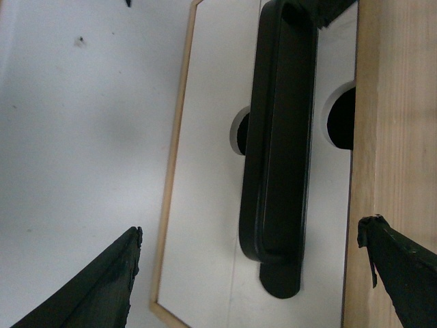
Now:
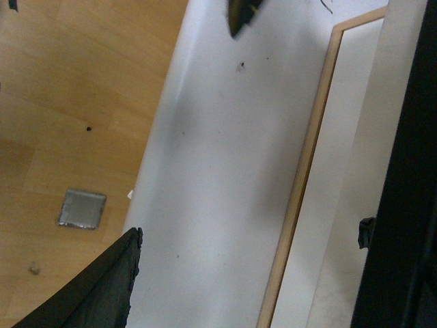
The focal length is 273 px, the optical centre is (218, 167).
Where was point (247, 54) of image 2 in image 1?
[85, 29]
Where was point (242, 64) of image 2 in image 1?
[81, 39]
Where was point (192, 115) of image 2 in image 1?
[23, 89]
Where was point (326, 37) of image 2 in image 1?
[184, 13]
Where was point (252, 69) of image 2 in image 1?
[96, 44]
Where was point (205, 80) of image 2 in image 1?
[35, 54]
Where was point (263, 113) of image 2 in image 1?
[117, 86]
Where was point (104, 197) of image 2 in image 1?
hidden
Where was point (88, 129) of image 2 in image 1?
hidden
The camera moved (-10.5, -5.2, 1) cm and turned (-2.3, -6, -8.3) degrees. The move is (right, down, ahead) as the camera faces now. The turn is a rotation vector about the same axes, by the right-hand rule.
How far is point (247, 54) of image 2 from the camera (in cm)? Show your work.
Same point in image 1: (85, 29)
Lens distortion: small
Without the rotation = (85, 29) rotated by (2.3, 6, 8.3) degrees = (137, 5)
Disparity in x = 137 − 247 = -110 px
Pixels from centre = 137 − 218 = -81 px
Depth = (focal length × move right − pixels from centre × move ahead) ÷ disparity = (273 × (-10.5) − (-81) × 1) ÷ (-110) = (-2866.5 − (-81)) ÷ (-110) = -2785.5 ÷ (-110) = 25.3 cm
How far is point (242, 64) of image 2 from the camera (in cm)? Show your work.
Same point in image 1: (81, 39)
Lens distortion: small
Without the rotation = (81, 39) rotated by (2.3, 6, 8.3) degrees = (132, 15)
Disparity in x = 132 − 242 = -110 px
Pixels from centre = 132 − 218 = -86 px
Depth = (focal length × move right − pixels from centre × move ahead) ÷ disparity = (273 × (-10.5) − (-86) × 1) ÷ (-110) = (-2866.5 − (-86)) ÷ (-110) = -2780.5 ÷ (-110) = 25.3 cm
